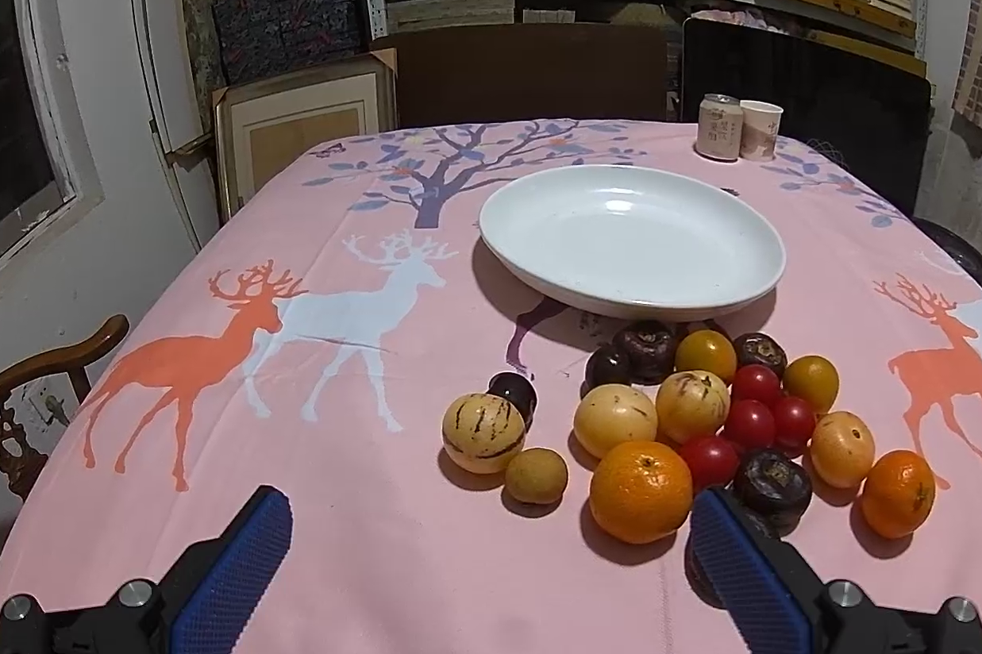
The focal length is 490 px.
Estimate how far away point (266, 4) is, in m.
1.22
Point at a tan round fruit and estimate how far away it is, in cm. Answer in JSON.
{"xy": [614, 414], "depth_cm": 23.2}
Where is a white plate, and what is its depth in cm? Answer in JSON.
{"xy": [631, 242], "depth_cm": 40.7}
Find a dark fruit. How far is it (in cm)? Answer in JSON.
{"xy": [648, 343], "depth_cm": 28.9}
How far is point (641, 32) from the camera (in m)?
1.18
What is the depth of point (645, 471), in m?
0.20
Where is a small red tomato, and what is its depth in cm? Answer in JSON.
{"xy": [750, 425], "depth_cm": 22.8}
